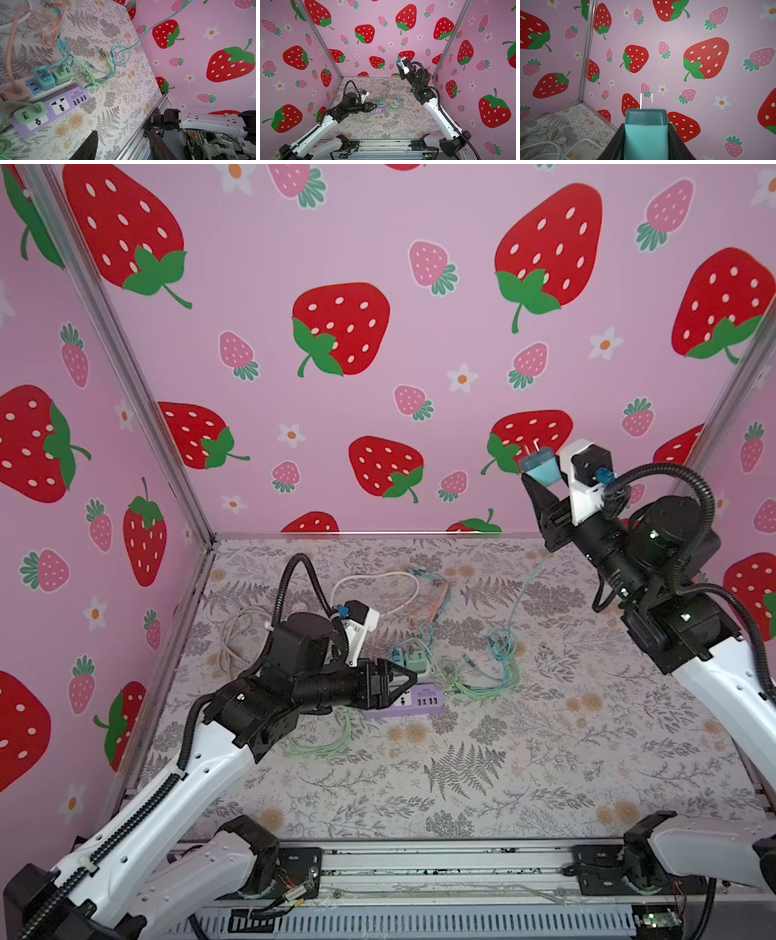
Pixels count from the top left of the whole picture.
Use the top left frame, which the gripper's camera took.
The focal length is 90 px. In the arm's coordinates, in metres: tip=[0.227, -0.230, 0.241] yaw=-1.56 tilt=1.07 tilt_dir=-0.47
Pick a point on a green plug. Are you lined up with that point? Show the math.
Green plug: pixel (29, 112)
Spot straight below the gripper: (70, 131)
Offset right in the picture ≈ -0.090 m
Offset up in the picture ≈ 0.032 m
Picture right, in the arm's axes = (cos(yaw), sin(yaw)) = (cos(-1.56), sin(-1.56)) = (0.011, -1.000)
Picture up, in the arm's axes = (-sin(yaw), cos(yaw)) = (1.000, 0.011)
Move = offset right × picture right + offset up × picture up = -0.090 × (0.011, -1.000) + 0.032 × (1.000, 0.011) = (0.031, 0.090) m
Goal = tip + move = (0.227, -0.230) + (0.031, 0.090) = (0.258, -0.140) m
Length of the move = √(0.031² + 0.090²) = 0.095 m
Lined up (within 0.02 m)? 0.095 ≥ 0.02, so no
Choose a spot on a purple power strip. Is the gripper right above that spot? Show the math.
Purple power strip: pixel (85, 92)
Spot straight below the gripper: (70, 131)
Offset right in the picture ≈ 0.015 m
Offset up in the picture ≈ 0.104 m
Picture right, in the arm's axes = (cos(yaw), sin(yaw)) = (cos(-1.56), sin(-1.56)) = (0.011, -1.000)
Picture up, in the arm's axes = (-sin(yaw), cos(yaw)) = (1.000, 0.011)
Move = offset right × picture right + offset up × picture up = 0.015 × (0.011, -1.000) + 0.104 × (1.000, 0.011) = (0.104, -0.014) m
Goal = tip + move = (0.227, -0.230) + (0.104, -0.014) = (0.331, -0.244) m
Length of the move = √(0.104² + (-0.014)²) = 0.105 m
Lined up (within 0.02 m)? 0.105 ≥ 0.02, so no
